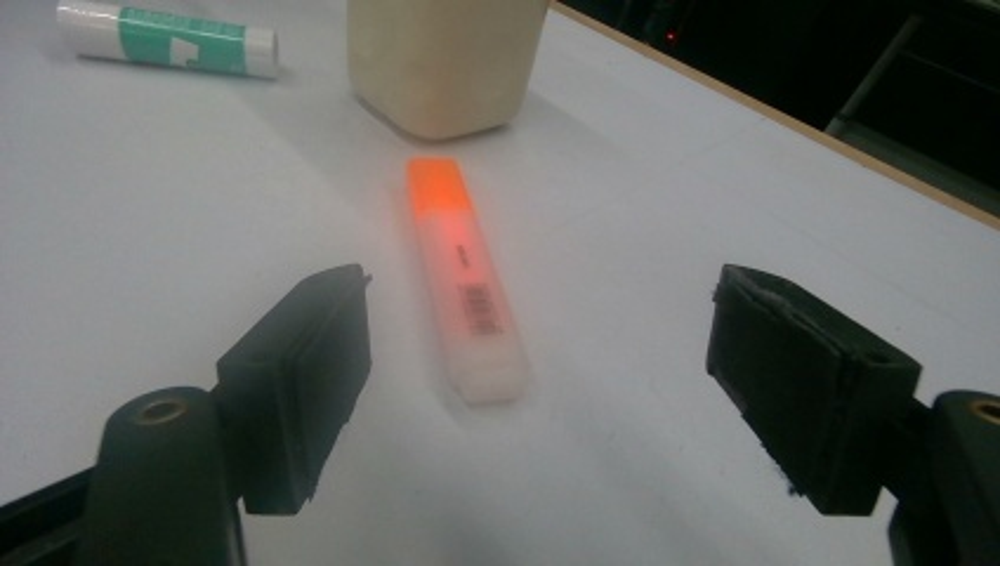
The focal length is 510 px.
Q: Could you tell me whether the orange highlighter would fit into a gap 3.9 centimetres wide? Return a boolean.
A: True
